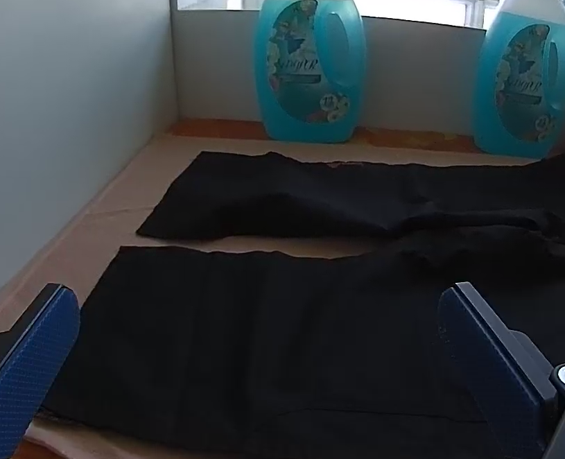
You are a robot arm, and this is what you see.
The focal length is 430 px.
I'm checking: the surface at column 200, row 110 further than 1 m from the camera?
No

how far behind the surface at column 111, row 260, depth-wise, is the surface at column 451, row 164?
The gap is 0.182 m.

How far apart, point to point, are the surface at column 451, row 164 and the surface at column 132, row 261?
Close to 0.433 m.

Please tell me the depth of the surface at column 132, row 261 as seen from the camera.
The surface at column 132, row 261 sits about 0.376 m away.

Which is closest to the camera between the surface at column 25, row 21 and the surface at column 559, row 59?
Pretty sure it's the surface at column 25, row 21.

